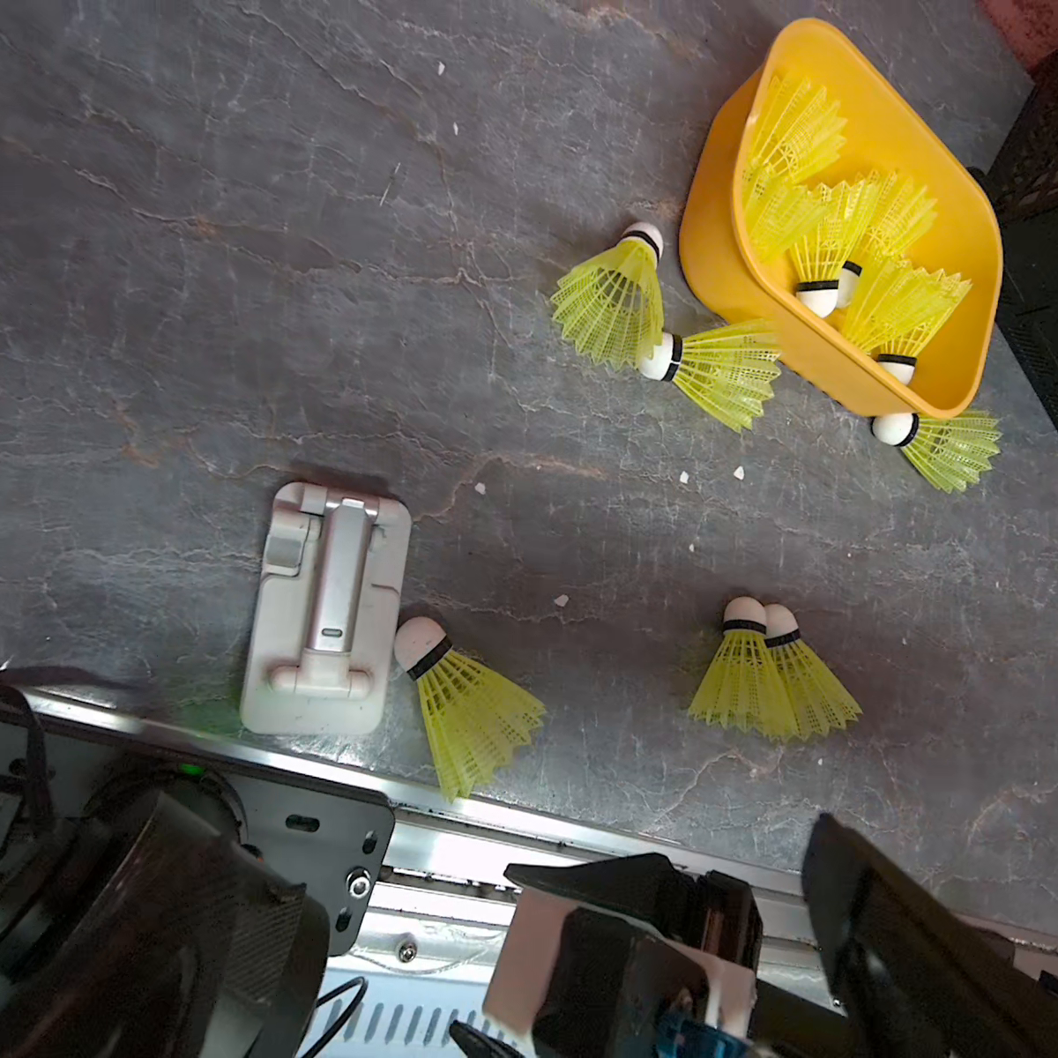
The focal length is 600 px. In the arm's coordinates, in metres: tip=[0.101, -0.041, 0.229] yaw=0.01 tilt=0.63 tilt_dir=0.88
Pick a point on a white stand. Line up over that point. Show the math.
White stand: at (325, 606)
Where the gripper would land: (341, 641)
Offset right in the picture ~ -0.007 m
Offset up in the picture ~ 0.016 m
Picture right, in the arm's axes = (cos(yaw), sin(yaw)) = (cos(0.01), sin(0.01)) = (1.000, 0.010)
Picture up, in the arm's axes = (-sin(yaw), cos(yaw)) = (-0.010, 1.000)
Move = offset right * picture right + offset up * picture up = -0.007 * (1.000, 0.010) + 0.016 * (-0.010, 1.000) = (-0.007, 0.016) m
New position = tip + move = (0.101, -0.041) + (-0.007, 0.016) = (0.094, -0.025) m
Length of the move = sqrt((-0.007)**2 + 0.016**2) = 0.017 m
Lined up before moving (within 0.02 m)? 0.017 < 0.02, so yes
